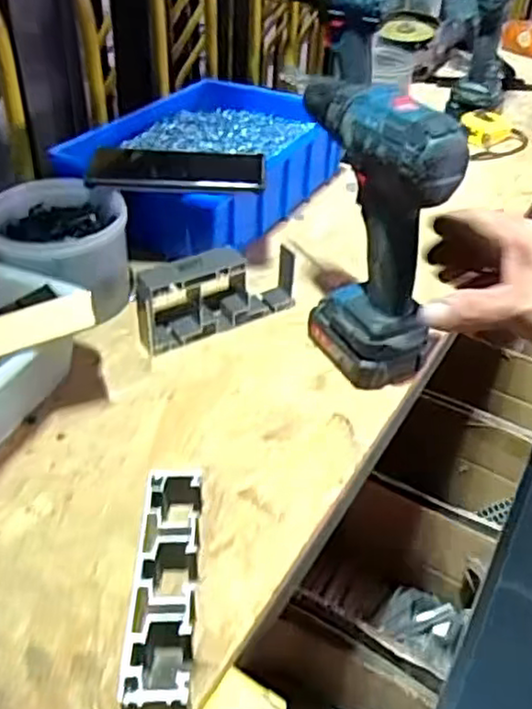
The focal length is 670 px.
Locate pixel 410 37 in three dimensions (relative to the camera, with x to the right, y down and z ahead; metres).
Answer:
(0.243, -0.535, 1.085)

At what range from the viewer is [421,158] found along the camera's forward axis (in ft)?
1.339

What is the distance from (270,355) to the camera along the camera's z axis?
0.562m

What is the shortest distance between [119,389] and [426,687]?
532 millimetres

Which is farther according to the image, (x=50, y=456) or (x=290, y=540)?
(x=50, y=456)

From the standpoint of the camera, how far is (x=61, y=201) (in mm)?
618

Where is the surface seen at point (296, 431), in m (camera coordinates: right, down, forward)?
(0.022, 0.055, 0.496)

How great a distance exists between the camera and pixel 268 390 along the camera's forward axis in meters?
0.530

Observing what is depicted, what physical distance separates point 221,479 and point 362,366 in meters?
0.141

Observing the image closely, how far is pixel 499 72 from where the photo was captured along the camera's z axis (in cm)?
118.1

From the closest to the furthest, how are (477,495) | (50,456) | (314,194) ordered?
(50,456) → (314,194) → (477,495)

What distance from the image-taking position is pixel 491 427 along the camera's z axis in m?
1.073

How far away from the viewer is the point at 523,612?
0.393 metres

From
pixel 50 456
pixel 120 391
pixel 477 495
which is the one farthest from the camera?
pixel 477 495

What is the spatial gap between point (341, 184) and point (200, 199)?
0.266 metres

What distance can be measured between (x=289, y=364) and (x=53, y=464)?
0.197 m

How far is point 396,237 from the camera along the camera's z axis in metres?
0.490

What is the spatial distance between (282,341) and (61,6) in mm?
562

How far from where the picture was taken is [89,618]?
390 mm

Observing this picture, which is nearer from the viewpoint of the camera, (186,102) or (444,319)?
(444,319)

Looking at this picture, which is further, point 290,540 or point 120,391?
point 120,391

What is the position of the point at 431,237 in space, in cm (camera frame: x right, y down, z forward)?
(12.8, -9.1, 50.8)

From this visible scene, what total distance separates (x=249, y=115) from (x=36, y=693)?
684 millimetres
